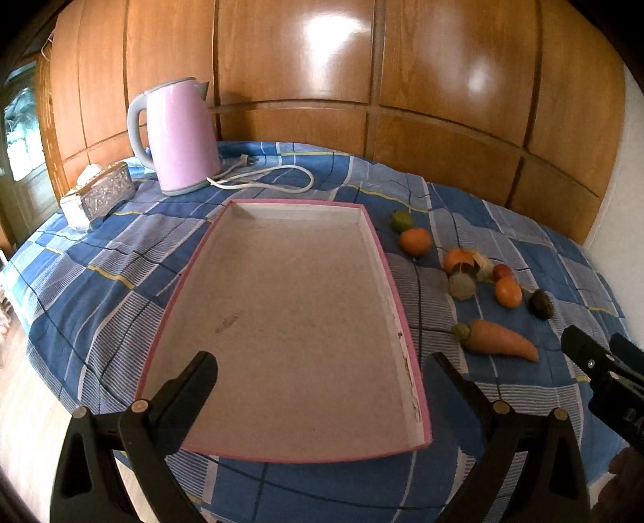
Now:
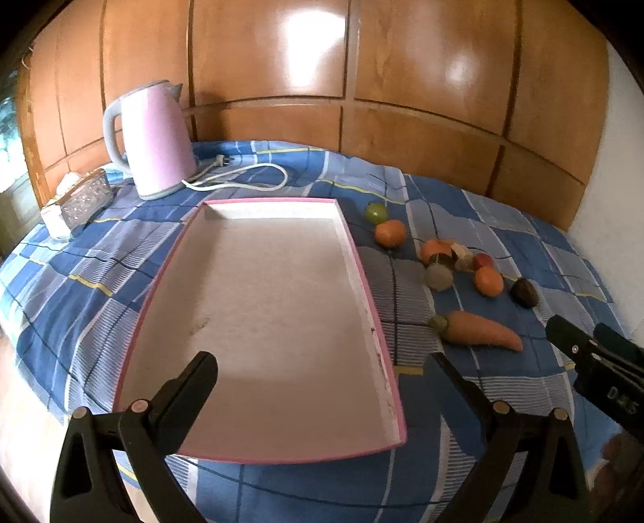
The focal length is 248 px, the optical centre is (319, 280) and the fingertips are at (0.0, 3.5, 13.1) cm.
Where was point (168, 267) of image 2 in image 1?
[195, 263]
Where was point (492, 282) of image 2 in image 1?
[511, 293]
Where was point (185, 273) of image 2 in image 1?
[212, 270]
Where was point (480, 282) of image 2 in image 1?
[500, 293]
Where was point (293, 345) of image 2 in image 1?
[321, 347]
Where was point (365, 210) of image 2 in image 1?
[390, 217]
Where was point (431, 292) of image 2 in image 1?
[454, 300]
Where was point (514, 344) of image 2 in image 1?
[530, 354]
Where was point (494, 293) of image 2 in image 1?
[513, 304]
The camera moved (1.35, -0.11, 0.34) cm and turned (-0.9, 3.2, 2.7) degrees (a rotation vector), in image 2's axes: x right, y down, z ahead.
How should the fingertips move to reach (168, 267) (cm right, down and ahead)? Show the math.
Same point in image 1: (195, 263)
Lens distortion: too large to triangulate
Depth by eye ~ 20.9 cm
Right of the camera ~ -14.8 cm
Down from the camera ~ -1.3 cm
Offset = (right, down, depth) - fingertips = (-14.8, -1.3, 20.9) - (0.0, 3.5, 13.1) = (-14.8, -4.8, 7.8) cm
Would closing now pinch that exact spot? no
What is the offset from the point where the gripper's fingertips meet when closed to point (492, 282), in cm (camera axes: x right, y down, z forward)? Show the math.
Same point in image 1: (511, 293)
Lens distortion: too large to triangulate
Depth by eye ~ 23.5 cm
Right of the camera ~ 19.9 cm
Down from the camera ~ 0.2 cm
Offset = (right, down, depth) - fingertips = (19.9, 0.2, 23.5) - (0.0, 3.5, 13.1) = (19.9, -3.3, 10.4) cm
Would closing now pinch that exact spot? no
